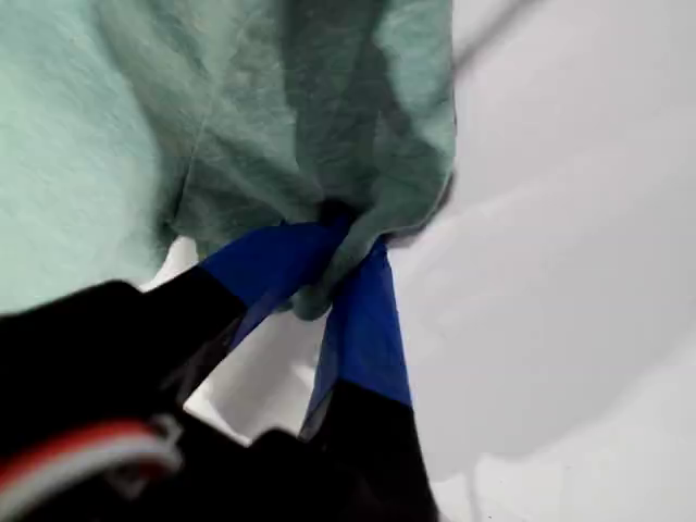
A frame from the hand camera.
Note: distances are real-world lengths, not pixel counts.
Between the spot at pixel (607, 198) and the spot at pixel (258, 420), the distance is 23 cm.
From where the picture was taken, the spot at pixel (643, 367) is about 18 cm away.
In this photo, of the spot at pixel (468, 26) and the spot at pixel (579, 430), the one closer to the camera is the spot at pixel (468, 26).
The spot at pixel (288, 410) lies at roughly 30 cm from the camera.
Relative to the camera, the spot at pixel (581, 185) sits at a depth of 16 cm.
The spot at pixel (581, 185) lies at a distance from the spot at pixel (643, 367) of about 7 cm.
